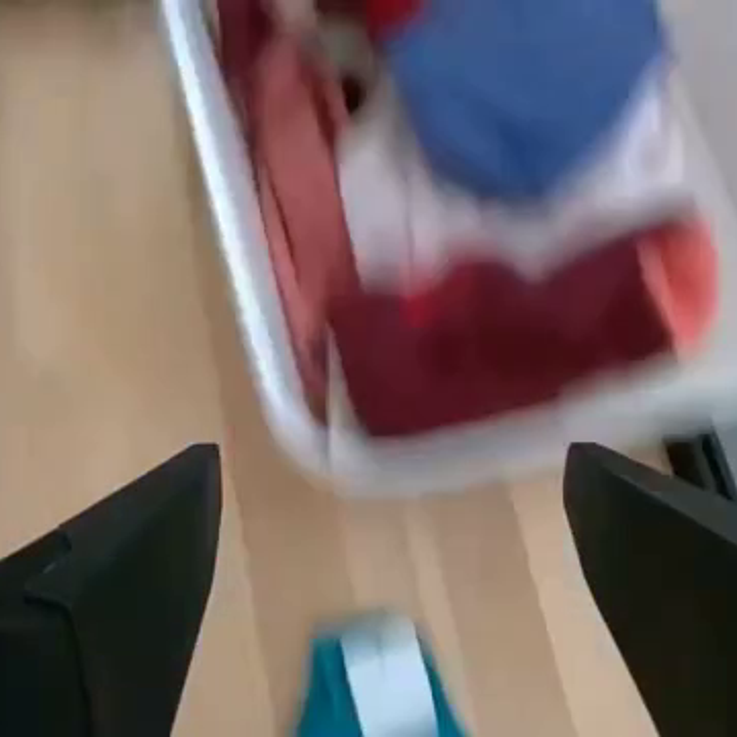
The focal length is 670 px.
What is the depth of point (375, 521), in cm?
34.5
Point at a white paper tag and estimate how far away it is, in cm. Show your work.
Location: (381, 643)
Endpoints: (351, 688), (427, 671)
Size in pixels = sqrt((427 - 351)^2 + (688 - 671)^2) = 78 px
Actual size ≈ 3.8 cm
Depth = focal length * actual size / size in pixels = 670 * 3.8 / 78 = 32.6 cm
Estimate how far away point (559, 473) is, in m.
0.368
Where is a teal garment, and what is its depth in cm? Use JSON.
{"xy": [336, 707], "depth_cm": 31.3}
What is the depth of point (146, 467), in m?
0.335
